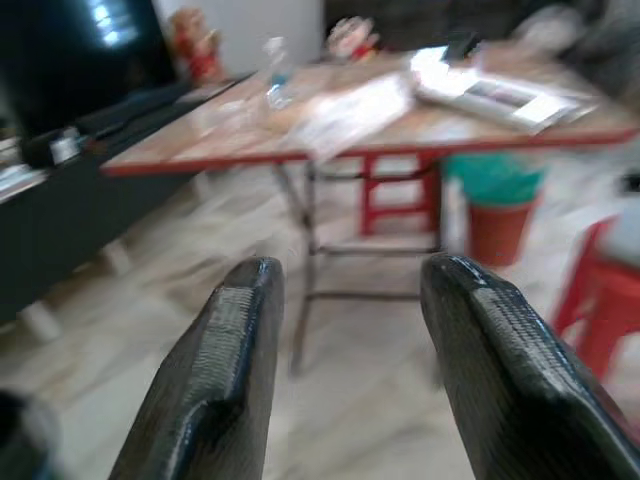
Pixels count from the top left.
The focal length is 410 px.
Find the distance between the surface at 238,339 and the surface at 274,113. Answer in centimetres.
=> approximately 87.3 centimetres
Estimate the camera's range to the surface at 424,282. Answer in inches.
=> approximately 4.1 inches
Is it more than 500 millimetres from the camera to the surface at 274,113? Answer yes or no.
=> yes
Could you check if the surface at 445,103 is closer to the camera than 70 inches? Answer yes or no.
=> yes
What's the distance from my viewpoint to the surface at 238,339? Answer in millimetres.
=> approximately 63 millimetres
